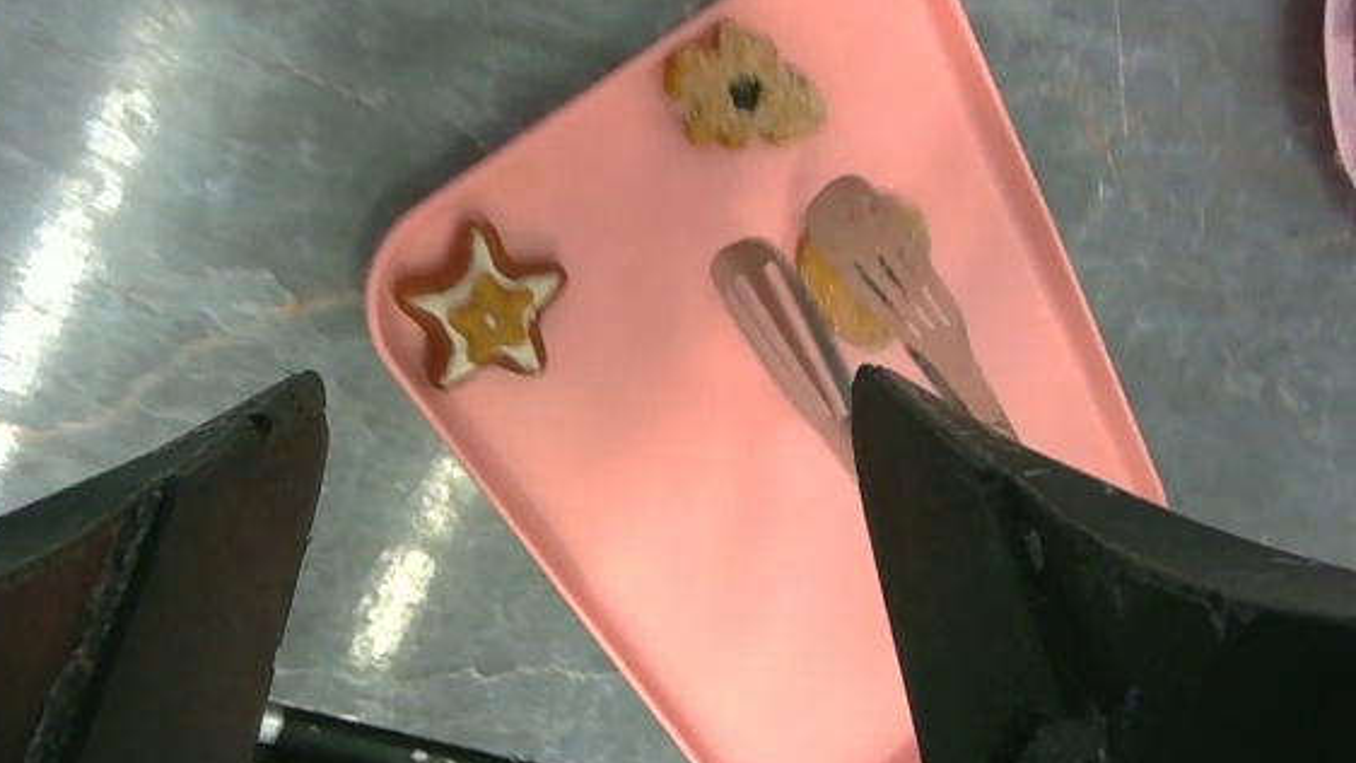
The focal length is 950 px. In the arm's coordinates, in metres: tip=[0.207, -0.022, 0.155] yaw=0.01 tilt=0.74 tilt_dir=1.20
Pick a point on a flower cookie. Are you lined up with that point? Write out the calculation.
Flower cookie: pixel (478, 303)
Spot straight below the gripper: (433, 249)
Error right in the picture ≈ 0.011 m
Error up in the picture ≈ -0.015 m
Picture right, in the arm's axes = (cos(yaw), sin(yaw)) = (cos(0.01), sin(0.01)) = (1.000, 0.010)
Picture up, in the arm's axes = (-sin(yaw), cos(yaw)) = (-0.010, 1.000)
Move = error right * picture right + error up * picture up = 0.011 * (1.000, 0.010) + (-0.015) * (-0.010, 1.000) = (0.011, -0.015) m
Goal = tip + move = (0.207, -0.022) + (0.011, -0.015) = (0.218, -0.037) m
Length of the move = sqrt(0.011^2 + (-0.015)^2) = 0.019 m
Lined up (within 0.02 m)? 0.019 < 0.02, so yes
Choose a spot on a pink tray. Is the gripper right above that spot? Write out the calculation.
Pink tray: pixel (693, 520)
Spot straight below the gripper: (433, 249)
Error right in the picture ≈ 0.088 m
Error up in the picture ≈ -0.103 m
Picture right, in the arm's axes = (cos(yaw), sin(yaw)) = (cos(0.01), sin(0.01)) = (1.000, 0.010)
Picture up, in the arm's axes = (-sin(yaw), cos(yaw)) = (-0.010, 1.000)
Move = error right * picture right + error up * picture up = 0.088 * (1.000, 0.010) + (-0.103) * (-0.010, 1.000) = (0.089, -0.102) m
Goal = tip + move = (0.207, -0.022) + (0.089, -0.102) = (0.296, -0.124) m
Length of the move = sqrt(0.089^2 + (-0.102)^2) = 0.135 m
Lined up (within 0.02 m)? 0.135 >= 0.02, so no
